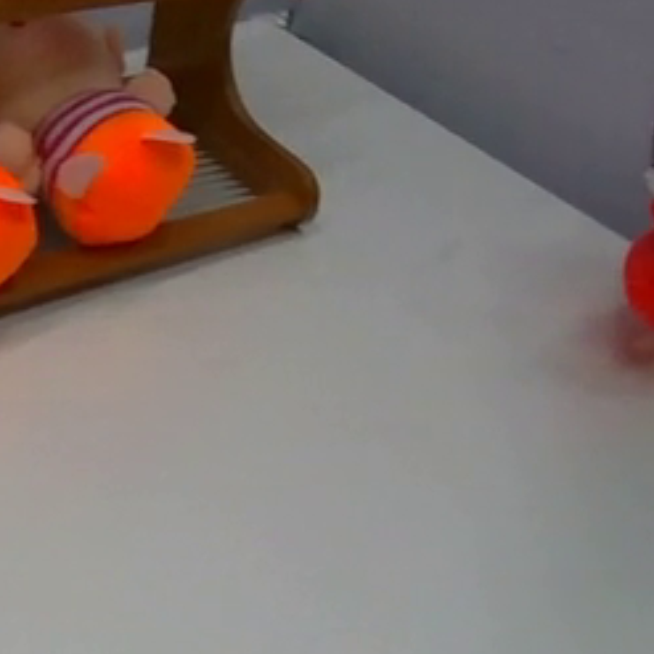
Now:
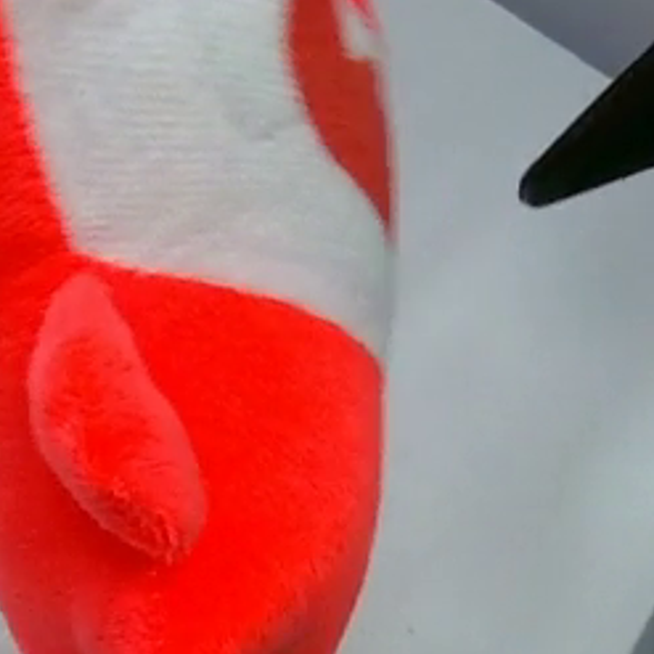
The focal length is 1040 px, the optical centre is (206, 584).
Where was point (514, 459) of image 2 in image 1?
out of view
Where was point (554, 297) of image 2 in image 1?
out of view
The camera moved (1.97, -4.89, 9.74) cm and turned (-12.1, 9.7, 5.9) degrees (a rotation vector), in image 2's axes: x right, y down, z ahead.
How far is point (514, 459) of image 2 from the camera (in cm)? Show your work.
Match in image 1: out of view, so can't triangulate
Estimated depth ≈ 45.5 cm
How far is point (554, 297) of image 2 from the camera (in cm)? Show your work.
Match in image 1: out of view, so can't triangulate
Estimated depth ≈ 51.3 cm
